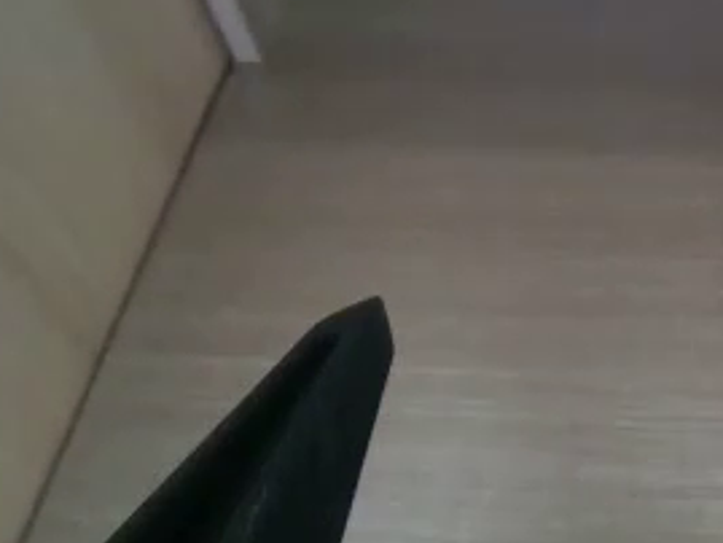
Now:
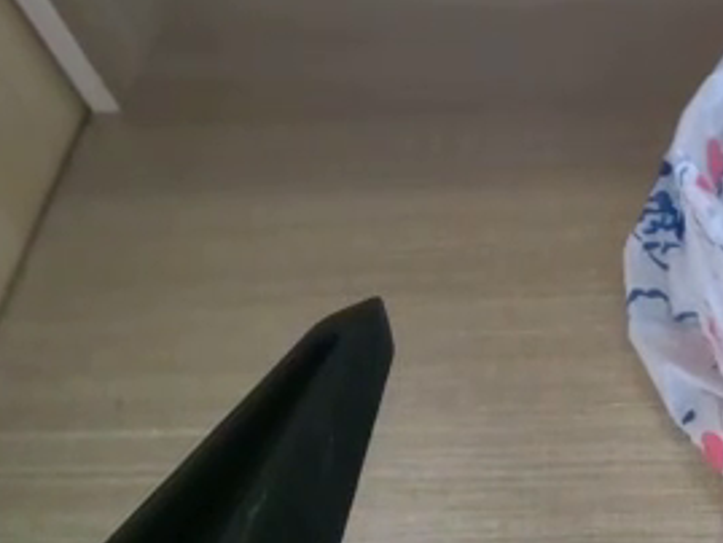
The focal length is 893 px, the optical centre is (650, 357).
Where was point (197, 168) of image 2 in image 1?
[335, 119]
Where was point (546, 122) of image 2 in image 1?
[670, 94]
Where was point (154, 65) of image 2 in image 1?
[294, 21]
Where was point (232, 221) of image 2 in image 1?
[368, 171]
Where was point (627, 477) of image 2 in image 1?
out of view
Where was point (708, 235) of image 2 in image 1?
out of view
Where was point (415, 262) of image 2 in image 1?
[543, 219]
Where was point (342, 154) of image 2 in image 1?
[473, 114]
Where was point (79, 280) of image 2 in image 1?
[224, 218]
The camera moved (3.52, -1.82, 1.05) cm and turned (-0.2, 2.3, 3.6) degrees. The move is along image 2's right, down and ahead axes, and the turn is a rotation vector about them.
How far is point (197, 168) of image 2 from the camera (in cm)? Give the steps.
In image 1: (335, 119)
Lens distortion: small
With the camera's turn undone = (335, 119) rotated by (0.2, -2.3, -3.6) degrees = (279, 134)
Shift in x = 279 - 197 = 82 px
Pixels from centre = 279 - 650 = -371 px
Depth = (focal length * move right - pixels from centre * move ahead) / shift = (893 * 3.52 - (-371) * 1.05) / 82 = (3143.36 - (-389.55)) / 82 = 3532.91 / 82 = 43.1 cm
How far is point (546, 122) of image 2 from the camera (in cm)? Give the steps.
In image 1: (670, 94)
Lens distortion: small
With the camera's turn undone = (670, 94) rotated by (0.2, -2.3, -3.6) degrees = (617, 91)
Shift in x = 617 - 546 = 71 px
Pixels from centre = 617 - 650 = -33 px
Depth = (focal length * move right - pixels from centre * move ahead) / shift = (893 * 3.52 - (-33) * 1.05) / 71 = (3143.36 - (-34.65)) / 71 = 3178.01 / 71 = 44.8 cm
